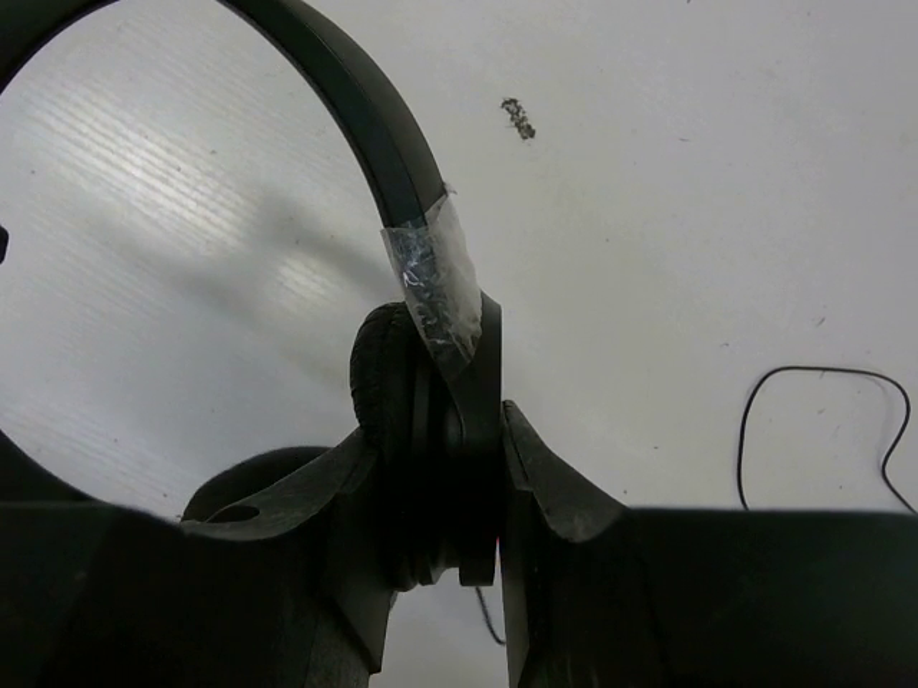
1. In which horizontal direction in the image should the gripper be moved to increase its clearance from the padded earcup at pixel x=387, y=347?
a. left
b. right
b. right
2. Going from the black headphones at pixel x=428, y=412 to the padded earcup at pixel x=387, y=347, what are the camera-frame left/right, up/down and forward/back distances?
Left: 0.3 in; up: 0.5 in; forward: 0.0 in.
